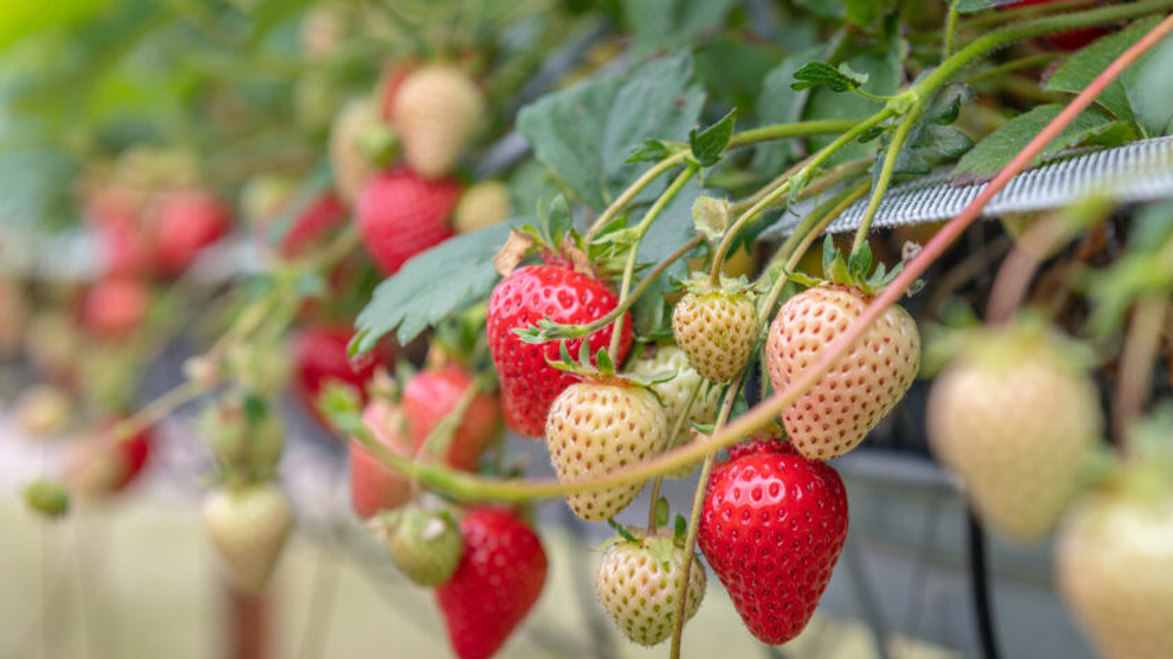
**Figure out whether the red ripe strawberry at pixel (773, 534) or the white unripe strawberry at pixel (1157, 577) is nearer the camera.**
white unripe strawberry

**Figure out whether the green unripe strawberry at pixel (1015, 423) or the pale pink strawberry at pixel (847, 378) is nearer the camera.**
green unripe strawberry

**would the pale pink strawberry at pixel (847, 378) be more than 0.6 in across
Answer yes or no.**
yes

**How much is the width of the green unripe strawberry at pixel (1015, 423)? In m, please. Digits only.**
0.029

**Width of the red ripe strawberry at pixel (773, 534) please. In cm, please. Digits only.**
3.7

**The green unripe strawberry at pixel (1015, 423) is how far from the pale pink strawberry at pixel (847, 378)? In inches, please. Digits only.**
3.9

